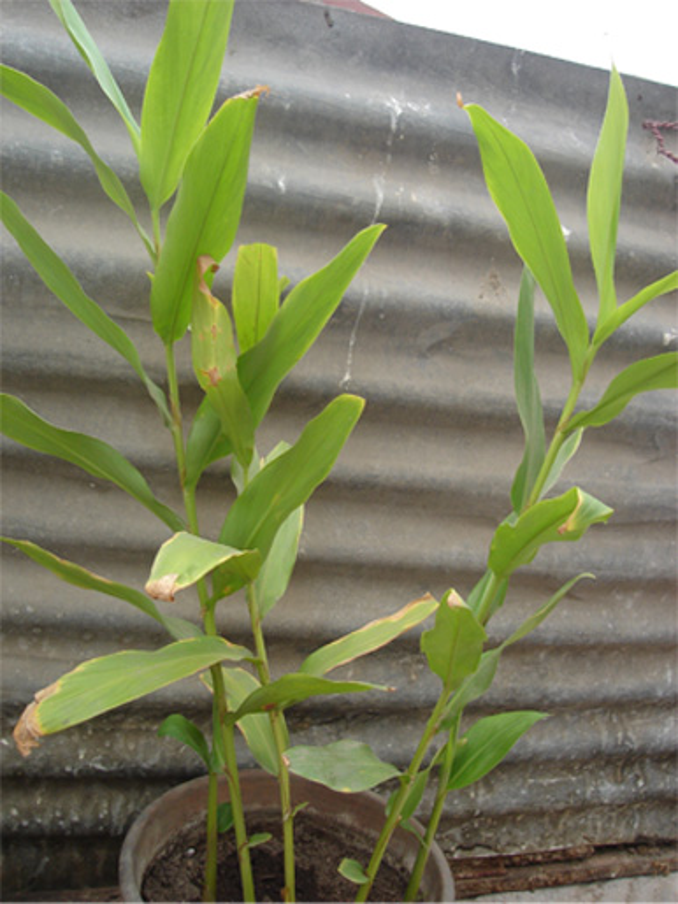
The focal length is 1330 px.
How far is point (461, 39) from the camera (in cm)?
146.0
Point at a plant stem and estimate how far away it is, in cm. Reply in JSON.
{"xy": [218, 687], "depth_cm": 116.8}
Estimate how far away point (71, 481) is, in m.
1.37
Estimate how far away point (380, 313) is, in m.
1.44
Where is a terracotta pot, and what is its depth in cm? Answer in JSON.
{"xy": [267, 806], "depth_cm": 130.1}
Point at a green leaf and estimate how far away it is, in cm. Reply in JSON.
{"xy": [531, 223], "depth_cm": 108.9}
